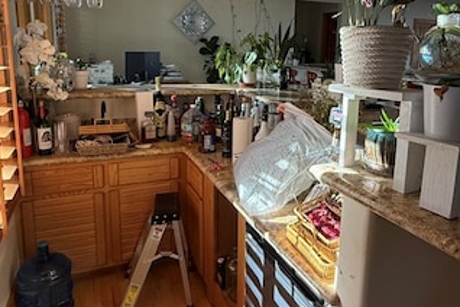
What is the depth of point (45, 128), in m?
2.260
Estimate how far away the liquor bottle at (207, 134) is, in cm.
238.5
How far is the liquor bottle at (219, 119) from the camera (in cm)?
267.0
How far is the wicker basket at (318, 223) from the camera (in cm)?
127.4
